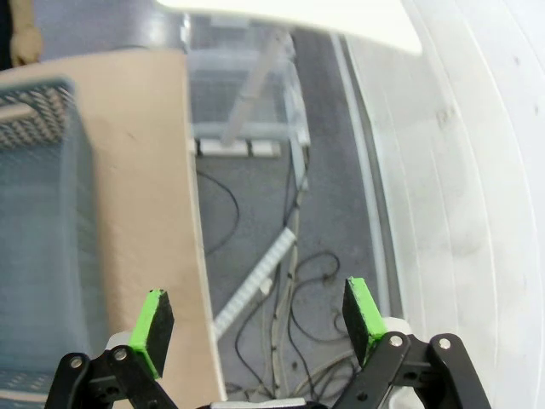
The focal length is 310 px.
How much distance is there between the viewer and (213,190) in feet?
4.221

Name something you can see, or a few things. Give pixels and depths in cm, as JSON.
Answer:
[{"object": "blurred basket", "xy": [39, 239], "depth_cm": 29.5}]

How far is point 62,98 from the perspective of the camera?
0.812ft

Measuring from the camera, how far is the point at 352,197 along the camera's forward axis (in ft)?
4.851

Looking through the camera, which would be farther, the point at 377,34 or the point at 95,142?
the point at 377,34

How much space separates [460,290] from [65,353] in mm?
1234

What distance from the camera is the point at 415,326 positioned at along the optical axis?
1.254m

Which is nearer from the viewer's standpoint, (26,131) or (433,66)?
(26,131)

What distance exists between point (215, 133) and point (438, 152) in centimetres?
92.4

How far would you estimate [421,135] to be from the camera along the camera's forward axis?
1196 mm

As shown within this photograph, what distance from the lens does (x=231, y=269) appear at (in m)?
1.236

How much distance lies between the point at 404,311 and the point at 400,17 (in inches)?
48.38

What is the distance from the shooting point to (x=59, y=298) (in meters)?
0.290

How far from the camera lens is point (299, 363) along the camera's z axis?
122.6 cm

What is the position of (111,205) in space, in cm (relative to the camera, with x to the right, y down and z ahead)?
(-19.1, -0.9, 33.5)

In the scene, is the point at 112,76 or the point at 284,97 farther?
the point at 284,97

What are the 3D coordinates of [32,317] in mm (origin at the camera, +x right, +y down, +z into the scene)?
(-284, 123, 274)

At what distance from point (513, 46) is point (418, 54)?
50.2cm
